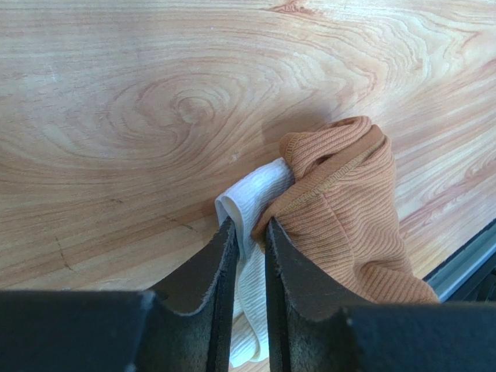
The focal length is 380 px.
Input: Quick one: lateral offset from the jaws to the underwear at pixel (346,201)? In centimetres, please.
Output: I'd say 3.7 centimetres to the right.
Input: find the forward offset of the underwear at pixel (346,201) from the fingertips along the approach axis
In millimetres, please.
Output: 6 millimetres ahead.
